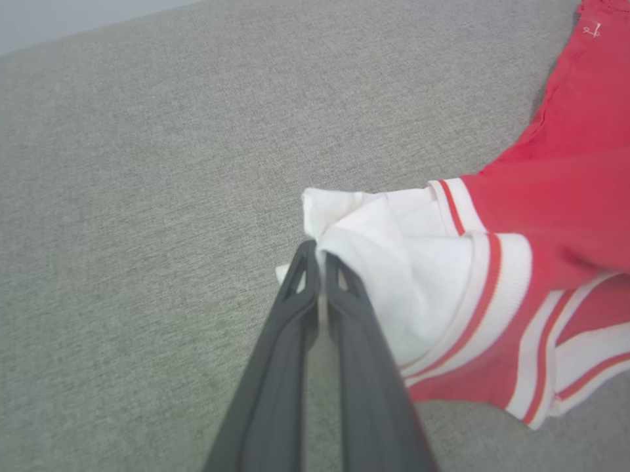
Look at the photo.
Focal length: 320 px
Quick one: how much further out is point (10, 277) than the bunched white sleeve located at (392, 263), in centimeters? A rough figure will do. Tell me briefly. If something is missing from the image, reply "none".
8 cm.
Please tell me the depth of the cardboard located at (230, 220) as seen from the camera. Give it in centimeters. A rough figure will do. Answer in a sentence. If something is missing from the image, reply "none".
none
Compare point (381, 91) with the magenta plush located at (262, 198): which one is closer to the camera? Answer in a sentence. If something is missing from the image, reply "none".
none
